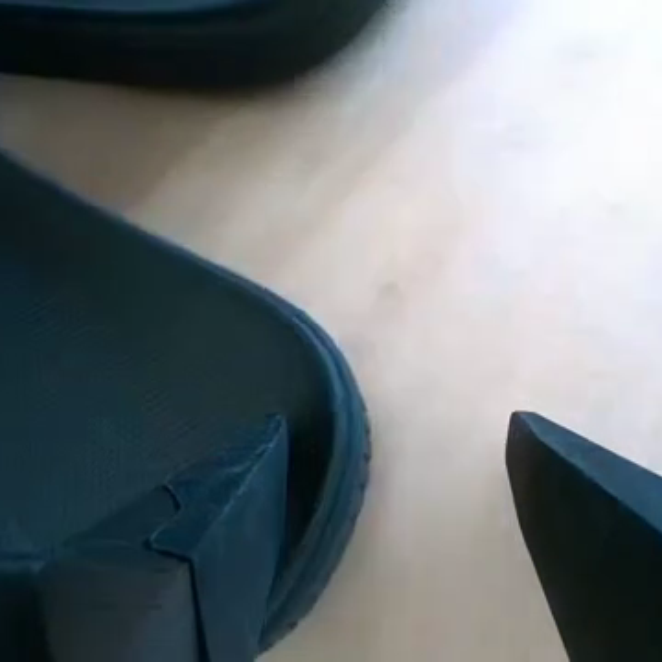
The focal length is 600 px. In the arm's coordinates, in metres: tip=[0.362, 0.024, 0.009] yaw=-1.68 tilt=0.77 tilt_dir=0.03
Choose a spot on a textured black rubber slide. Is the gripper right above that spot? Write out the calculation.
Textured black rubber slide: at (2, 359)
Spot straight below the gripper: (388, 461)
Gap right in the image ~ -0.095 m
Gap up in the image ~ 0.028 m
Image right, in the arm's axes = (cos(yaw), sin(yaw)) = (cos(-1.68), sin(-1.68)) = (-0.109, -0.994)
Image up, in the arm's axes = (-sin(yaw), cos(yaw)) = (0.994, -0.109)
Move = gap right * image right + gap up * image up = -0.095 * (-0.109, -0.994) + 0.028 * (0.994, -0.109) = (0.038, 0.091) m
New position = tip + move = (0.362, 0.024) + (0.038, 0.091) = (0.400, 0.115) m
Length of the move = sqrt(0.038**2 + 0.091**2) = 0.099 m
Lined up (within 0.02 m)? 0.099 >= 0.02, so no
